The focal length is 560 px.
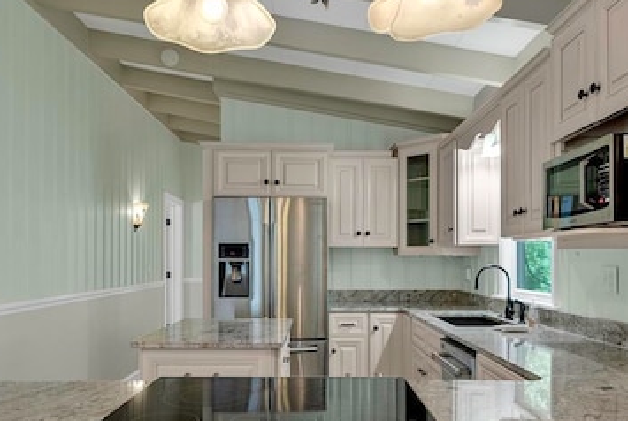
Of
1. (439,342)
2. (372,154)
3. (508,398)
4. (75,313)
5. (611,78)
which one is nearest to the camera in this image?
(508,398)

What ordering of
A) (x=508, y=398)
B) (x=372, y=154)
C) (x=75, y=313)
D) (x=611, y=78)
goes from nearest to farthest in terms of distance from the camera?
(x=508, y=398)
(x=611, y=78)
(x=75, y=313)
(x=372, y=154)

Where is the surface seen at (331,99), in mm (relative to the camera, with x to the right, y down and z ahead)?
(165, -1015, 5252)

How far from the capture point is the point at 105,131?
494cm

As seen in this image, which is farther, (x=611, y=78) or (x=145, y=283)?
(x=145, y=283)

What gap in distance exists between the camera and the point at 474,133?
3.93 meters

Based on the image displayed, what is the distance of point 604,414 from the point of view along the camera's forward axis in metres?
1.37

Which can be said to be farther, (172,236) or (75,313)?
(172,236)

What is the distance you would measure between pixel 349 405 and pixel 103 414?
2.02 ft

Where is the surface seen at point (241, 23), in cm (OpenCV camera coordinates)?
(-23, -60, 185)

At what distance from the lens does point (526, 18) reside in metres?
2.87

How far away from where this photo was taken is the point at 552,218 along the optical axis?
225cm

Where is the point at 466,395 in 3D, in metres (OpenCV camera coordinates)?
(0.43, 0.52, 1.53)

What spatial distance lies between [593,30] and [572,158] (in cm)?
48

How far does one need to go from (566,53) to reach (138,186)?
181 inches

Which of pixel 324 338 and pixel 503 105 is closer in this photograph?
pixel 503 105

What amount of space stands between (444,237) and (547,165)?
221cm

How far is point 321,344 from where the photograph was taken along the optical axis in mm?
4542

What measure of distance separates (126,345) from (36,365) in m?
1.76

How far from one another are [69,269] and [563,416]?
3.66m

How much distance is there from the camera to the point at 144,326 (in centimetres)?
581

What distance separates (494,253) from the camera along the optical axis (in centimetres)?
444

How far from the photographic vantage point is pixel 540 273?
3769 millimetres
